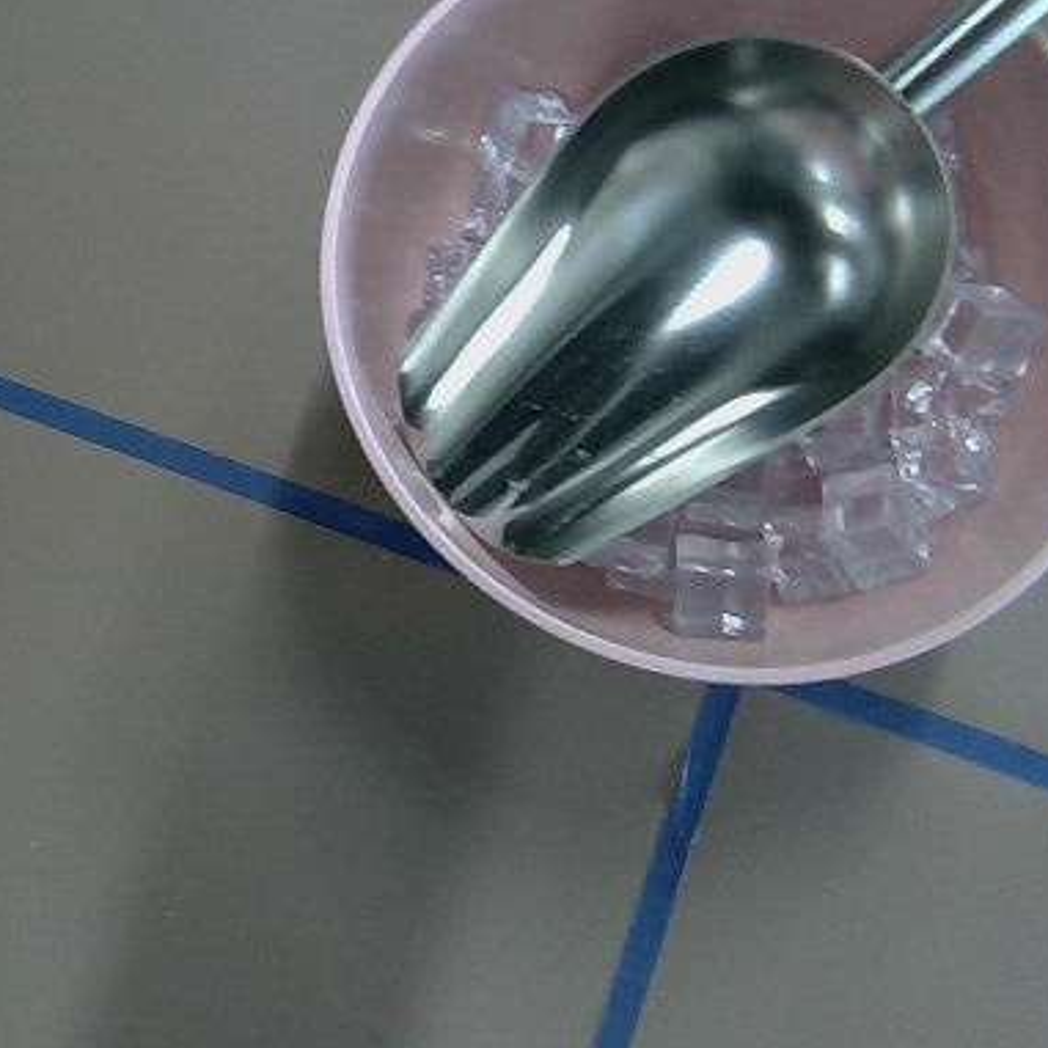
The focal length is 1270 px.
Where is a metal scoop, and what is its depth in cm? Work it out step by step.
Position in the image: (727, 254)
Endpoints: (741, 36), (929, 311)
Span in the image = √((929 - 741)² + (311 - 36)²) = 333 px
Actual span ≈ 8.3 cm
Depth = focal length · actual span / span in the image = 1270 · 8.3 / 333 = 31.7 cm
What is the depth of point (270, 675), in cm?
39.0
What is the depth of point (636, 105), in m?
0.325
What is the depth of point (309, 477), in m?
0.402
